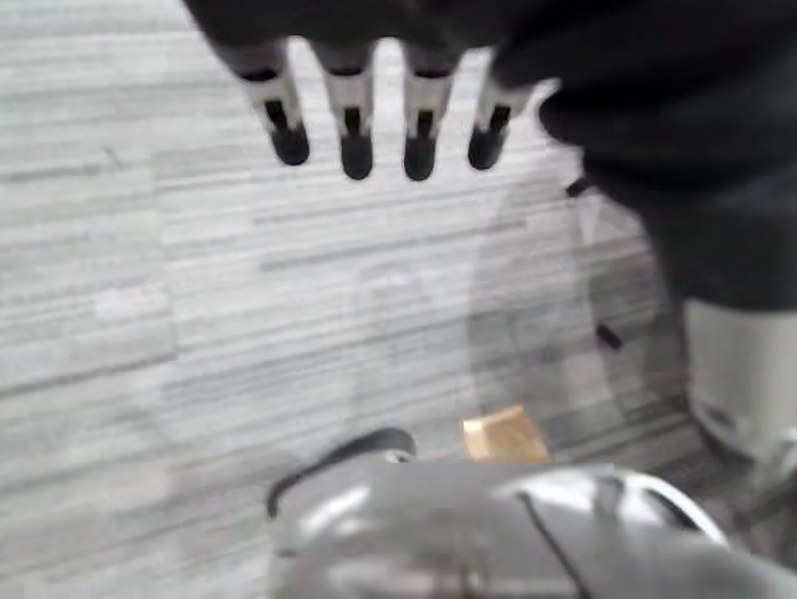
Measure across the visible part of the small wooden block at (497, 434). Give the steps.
Actual span: about 9.6 cm
Endpoints: (464, 434), (539, 434)
Apparent span = 539 - 464 = 75 px
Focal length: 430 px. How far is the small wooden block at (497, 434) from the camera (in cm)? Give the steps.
Depth = focal length * actual span / apparent span = 430 * 9.6 / 75 = 55.0 cm
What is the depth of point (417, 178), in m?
0.174
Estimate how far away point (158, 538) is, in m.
0.419
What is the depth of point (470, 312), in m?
0.551
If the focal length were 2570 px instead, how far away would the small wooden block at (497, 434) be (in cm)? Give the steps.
Depth = focal length * actual span / apparent span = 2570 * 9.6 / 75 = 329.0 cm
